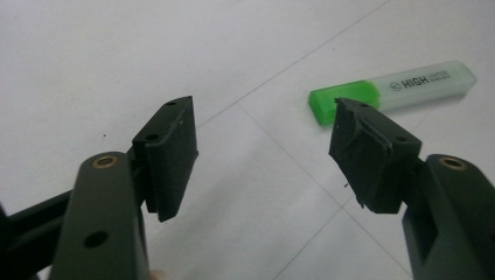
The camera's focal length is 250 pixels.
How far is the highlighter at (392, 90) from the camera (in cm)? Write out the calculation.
True span ≈ 2.4 cm
Opposite edges: (388, 74), (396, 107)
Apparent span = sqrt((396 - 388)^2 + (107 - 74)^2) = 34 px
Depth = focal length * true span / apparent span = 250 * 2.4 / 34 = 17.6 cm
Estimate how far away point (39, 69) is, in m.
0.175
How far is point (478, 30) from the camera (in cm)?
22.4
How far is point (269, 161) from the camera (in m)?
0.153
